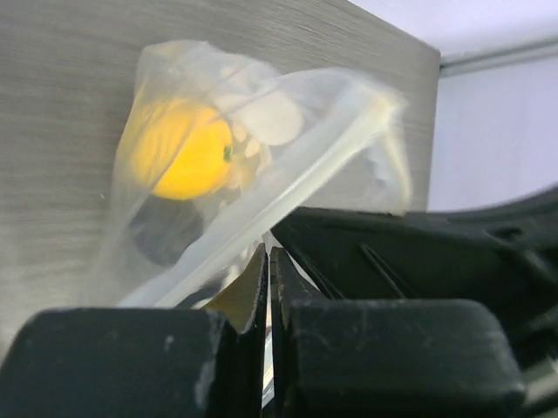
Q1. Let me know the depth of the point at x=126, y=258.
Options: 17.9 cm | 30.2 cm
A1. 30.2 cm

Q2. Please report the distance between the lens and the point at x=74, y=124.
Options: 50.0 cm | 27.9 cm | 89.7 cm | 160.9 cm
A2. 27.9 cm

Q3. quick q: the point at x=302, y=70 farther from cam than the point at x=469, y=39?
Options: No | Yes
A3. No

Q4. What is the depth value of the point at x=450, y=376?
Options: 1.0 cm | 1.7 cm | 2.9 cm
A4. 2.9 cm

